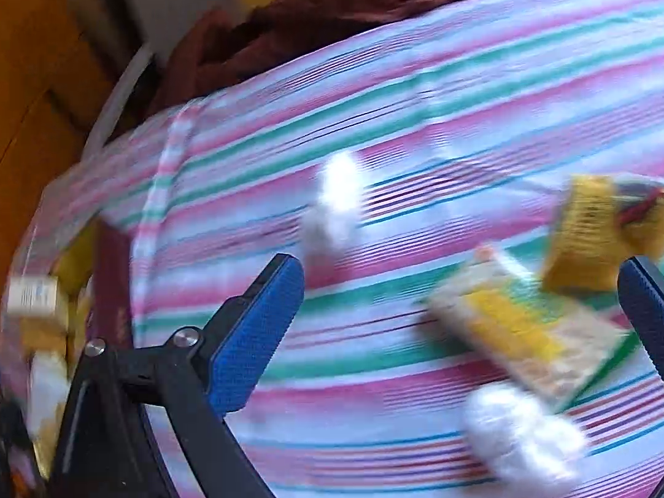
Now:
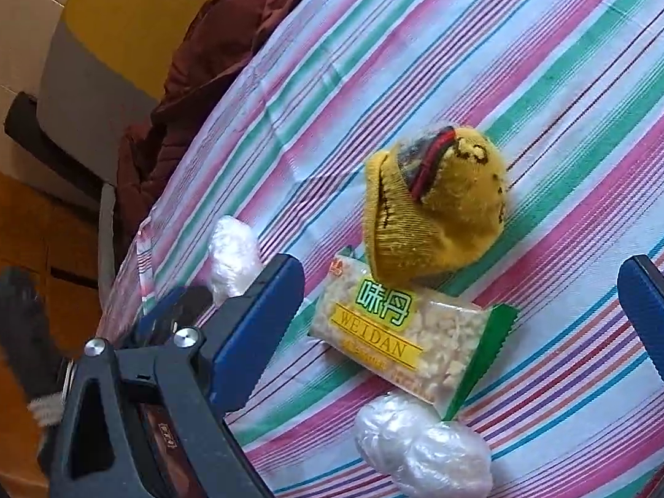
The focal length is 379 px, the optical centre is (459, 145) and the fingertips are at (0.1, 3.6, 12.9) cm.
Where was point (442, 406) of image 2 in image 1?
[559, 401]
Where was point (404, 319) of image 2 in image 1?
[552, 318]
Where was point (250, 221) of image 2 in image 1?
[360, 167]
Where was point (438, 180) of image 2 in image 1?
[649, 217]
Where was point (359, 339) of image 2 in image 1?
[497, 323]
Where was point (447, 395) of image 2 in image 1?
[566, 392]
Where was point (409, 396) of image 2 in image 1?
[528, 387]
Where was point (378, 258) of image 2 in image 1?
[560, 260]
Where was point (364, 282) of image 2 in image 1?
[518, 275]
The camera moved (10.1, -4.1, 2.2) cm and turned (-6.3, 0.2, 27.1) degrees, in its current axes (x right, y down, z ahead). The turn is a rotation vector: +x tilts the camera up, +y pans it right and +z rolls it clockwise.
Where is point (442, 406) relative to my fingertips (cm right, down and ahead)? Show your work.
Match in image 1: (559, 401)
Lens distortion: too large to triangulate
Depth ≈ 13.5 cm
Right of the camera ≈ -0.7 cm
Down from the camera ≈ 11.2 cm
Offset = (right, down, depth) − fingertips = (-0.7, 11.2, 13.5) − (0.1, 3.6, 12.9) = (-0.8, 7.6, 0.6) cm
Between the fingers? no
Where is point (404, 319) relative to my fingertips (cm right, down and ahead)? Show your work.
Match in image 1: (552, 318)
Lens distortion: too large to triangulate
Depth ≈ 15.9 cm
Right of the camera ≈ -2.5 cm
Down from the camera ≈ 7.9 cm
Offset = (right, down, depth) − fingertips = (-2.5, 7.9, 15.9) − (0.1, 3.6, 12.9) = (-2.6, 4.3, 3.0) cm
Between the fingers? no
